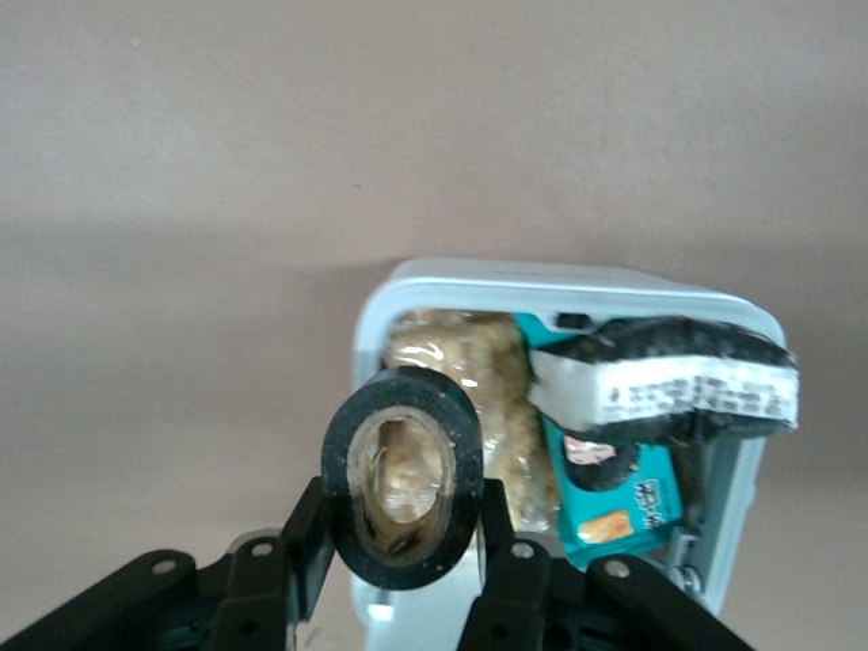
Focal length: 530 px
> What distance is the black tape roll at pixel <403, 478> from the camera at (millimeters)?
The depth is 178 mm.
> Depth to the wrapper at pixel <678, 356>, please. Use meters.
Depth: 0.175 m.
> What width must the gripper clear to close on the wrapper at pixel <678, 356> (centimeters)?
Something like 4.3 cm.
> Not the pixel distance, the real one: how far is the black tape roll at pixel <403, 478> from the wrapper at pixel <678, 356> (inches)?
Somewhere around 4.0 in.
